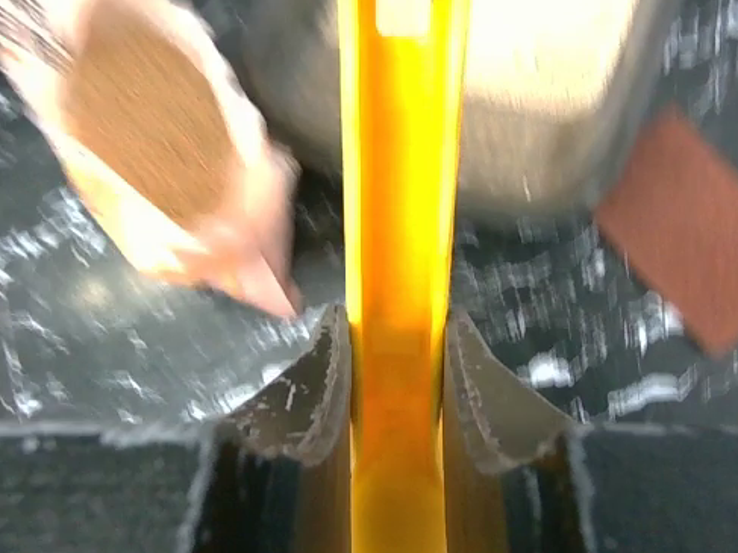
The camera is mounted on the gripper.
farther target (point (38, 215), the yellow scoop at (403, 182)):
point (38, 215)
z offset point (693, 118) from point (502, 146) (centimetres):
7.1
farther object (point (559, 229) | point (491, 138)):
point (559, 229)
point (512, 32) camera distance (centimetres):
42.0
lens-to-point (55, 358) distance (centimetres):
44.5
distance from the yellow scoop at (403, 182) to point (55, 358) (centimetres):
41.6
